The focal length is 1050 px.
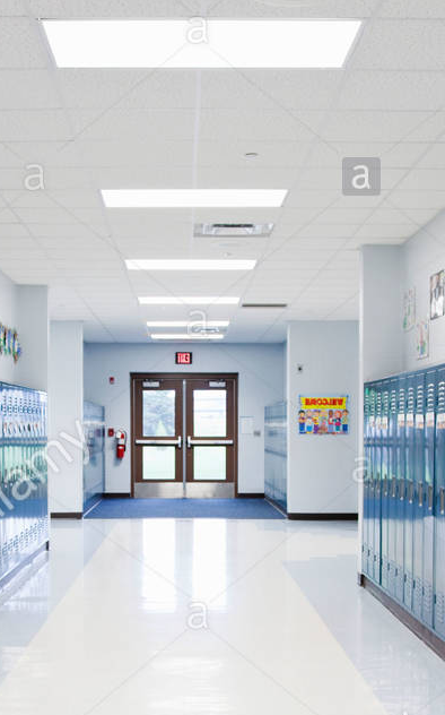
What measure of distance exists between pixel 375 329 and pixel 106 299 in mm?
4686

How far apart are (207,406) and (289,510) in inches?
193

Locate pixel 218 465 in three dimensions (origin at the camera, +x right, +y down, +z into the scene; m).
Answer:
(-0.07, 2.06, 19.96)

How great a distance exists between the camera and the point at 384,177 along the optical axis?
266 inches

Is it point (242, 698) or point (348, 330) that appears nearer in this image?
point (242, 698)

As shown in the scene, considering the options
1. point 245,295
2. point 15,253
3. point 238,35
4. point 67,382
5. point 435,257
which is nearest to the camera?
point 238,35

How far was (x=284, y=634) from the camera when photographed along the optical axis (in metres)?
6.78

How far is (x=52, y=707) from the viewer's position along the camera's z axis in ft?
16.0

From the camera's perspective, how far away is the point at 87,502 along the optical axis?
17005mm

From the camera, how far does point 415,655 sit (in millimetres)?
6244

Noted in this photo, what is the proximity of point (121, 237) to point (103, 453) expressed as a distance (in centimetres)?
1072

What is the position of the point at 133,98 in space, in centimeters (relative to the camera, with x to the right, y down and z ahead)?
(-43, -122, 528)

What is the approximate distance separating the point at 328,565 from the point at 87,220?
4.41m

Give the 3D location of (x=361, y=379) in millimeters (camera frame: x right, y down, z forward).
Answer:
(1219, 209, 9335)

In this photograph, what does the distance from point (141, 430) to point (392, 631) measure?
509 inches

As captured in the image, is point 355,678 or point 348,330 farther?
point 348,330

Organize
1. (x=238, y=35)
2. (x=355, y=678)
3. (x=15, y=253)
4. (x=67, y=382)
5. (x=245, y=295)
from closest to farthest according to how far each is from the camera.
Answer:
(x=238, y=35) → (x=355, y=678) → (x=15, y=253) → (x=245, y=295) → (x=67, y=382)

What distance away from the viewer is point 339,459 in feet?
50.0

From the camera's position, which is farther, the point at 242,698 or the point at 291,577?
the point at 291,577

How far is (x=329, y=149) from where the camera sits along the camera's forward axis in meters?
6.20

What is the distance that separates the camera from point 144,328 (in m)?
16.8

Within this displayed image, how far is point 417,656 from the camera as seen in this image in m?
6.21

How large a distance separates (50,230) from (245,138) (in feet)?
9.71
